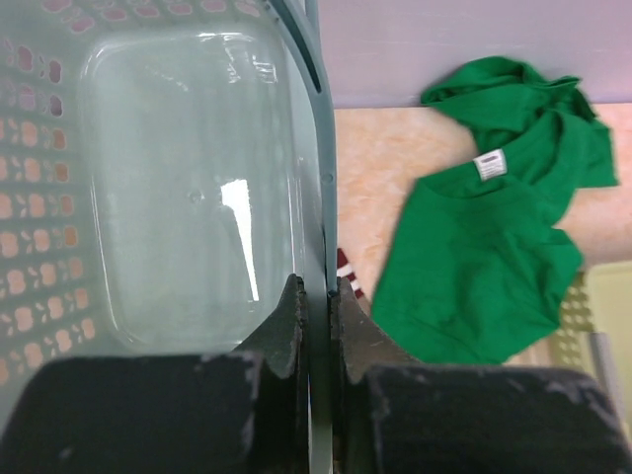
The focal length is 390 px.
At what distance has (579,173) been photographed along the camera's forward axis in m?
0.432

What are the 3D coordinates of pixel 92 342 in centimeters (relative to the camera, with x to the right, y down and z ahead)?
(-14.4, 6.6, 24.0)

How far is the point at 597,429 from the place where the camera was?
0.101ft

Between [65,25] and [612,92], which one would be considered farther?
[612,92]

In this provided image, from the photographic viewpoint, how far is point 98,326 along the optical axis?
0.245m

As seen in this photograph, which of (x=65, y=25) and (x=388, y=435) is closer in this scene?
(x=388, y=435)

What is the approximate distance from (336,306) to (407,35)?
0.345 metres

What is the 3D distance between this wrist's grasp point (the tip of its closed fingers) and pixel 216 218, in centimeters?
11.4

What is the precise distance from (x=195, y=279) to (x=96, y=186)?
91 mm

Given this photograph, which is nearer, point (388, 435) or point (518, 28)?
point (388, 435)

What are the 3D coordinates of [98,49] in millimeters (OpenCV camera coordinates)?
(-142, -120, 243)

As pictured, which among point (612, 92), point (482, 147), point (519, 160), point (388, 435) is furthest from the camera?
point (612, 92)

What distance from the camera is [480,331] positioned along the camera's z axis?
39.9cm

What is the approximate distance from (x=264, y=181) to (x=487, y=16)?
28.1cm

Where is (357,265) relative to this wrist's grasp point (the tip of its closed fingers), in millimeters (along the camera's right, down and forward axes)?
(39, 11, 274)

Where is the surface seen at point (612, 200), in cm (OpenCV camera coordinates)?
(37.7, -4.7, 49.3)

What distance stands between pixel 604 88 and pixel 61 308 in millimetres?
643

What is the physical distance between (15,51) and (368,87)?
1.098 ft

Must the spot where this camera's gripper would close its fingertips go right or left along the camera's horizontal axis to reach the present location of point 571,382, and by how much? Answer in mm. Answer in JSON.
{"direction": "right", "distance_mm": 21}

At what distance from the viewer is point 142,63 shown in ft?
0.786

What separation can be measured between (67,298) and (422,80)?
0.410m

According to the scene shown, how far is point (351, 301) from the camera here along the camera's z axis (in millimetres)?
115

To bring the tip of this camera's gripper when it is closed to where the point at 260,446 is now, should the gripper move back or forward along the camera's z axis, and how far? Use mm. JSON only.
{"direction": "back", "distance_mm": 110}

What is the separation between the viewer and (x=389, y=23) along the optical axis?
0.350m

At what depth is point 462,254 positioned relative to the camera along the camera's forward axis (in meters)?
0.430

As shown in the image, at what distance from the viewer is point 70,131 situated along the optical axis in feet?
0.781

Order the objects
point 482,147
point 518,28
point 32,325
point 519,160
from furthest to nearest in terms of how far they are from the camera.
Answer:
point 482,147 > point 519,160 > point 518,28 > point 32,325
